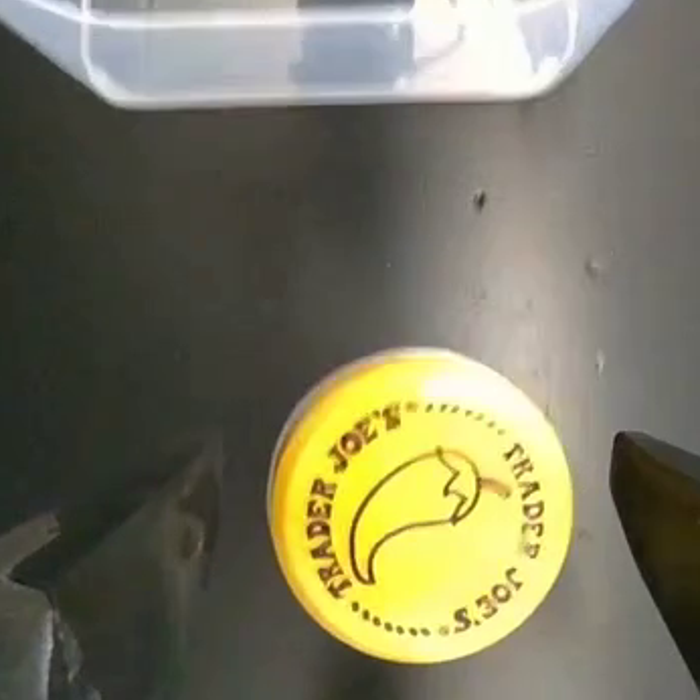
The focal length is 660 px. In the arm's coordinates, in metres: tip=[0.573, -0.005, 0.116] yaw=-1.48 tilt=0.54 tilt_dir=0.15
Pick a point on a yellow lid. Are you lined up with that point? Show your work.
Yellow lid: at (421, 482)
Spot straight below the gripper: (426, 457)
Gap right in the image ≈ -0.001 m
Gap up in the image ≈ -0.004 m
Image right, in the arm's axes = (cos(yaw), sin(yaw)) = (cos(-1.48), sin(-1.48)) = (0.091, -0.996)
Image up, in the arm's axes = (-sin(yaw), cos(yaw)) = (0.996, 0.091)
Move = gap right × image right + gap up × image up = -0.001 × (0.091, -0.996) + (-0.004) × (0.996, 0.091) = (-0.004, 0.001) m
New position = tip + move = (0.573, -0.005) + (-0.004, 0.001) = (0.569, -0.004) m
Distance to move = √((-0.004)² + 0.001²) = 0.004 m
Lined up (within 0.02 m)? 0.004 < 0.02, so yes
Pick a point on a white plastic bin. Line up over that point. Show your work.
White plastic bin: at (170, 39)
Spot straight below the gripper: (426, 457)
Gap right in the image ≈ -0.063 m
Gap up in the image ≈ 0.107 m
Image right, in the arm's axes = (cos(yaw), sin(yaw)) = (cos(-1.48), sin(-1.48)) = (0.091, -0.996)
Image up, in the arm's axes = (-sin(yaw), cos(yaw)) = (0.996, 0.091)
Move = gap right × image right + gap up × image up = -0.063 × (0.091, -0.996) + 0.107 × (0.996, 0.091) = (0.101, 0.072) m
New position = tip + move = (0.573, -0.005) + (0.101, 0.072) = (0.674, 0.067) m
Distance to move = √(0.101² + 0.072²) = 0.124 m
Lined up to begin with (within 0.02 m)? 0.124 ≥ 0.02, so no
